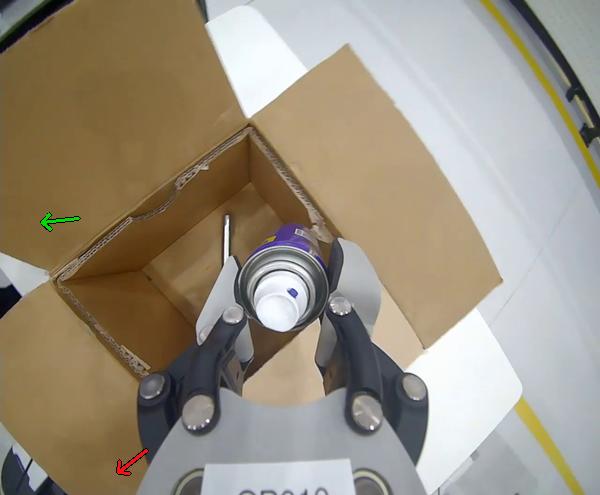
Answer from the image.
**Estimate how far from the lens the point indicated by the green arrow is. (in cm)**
Approx. 16.6 cm

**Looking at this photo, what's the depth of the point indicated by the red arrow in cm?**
Approx. 18.7 cm

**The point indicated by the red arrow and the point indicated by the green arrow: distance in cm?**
Approx. 22.9 cm

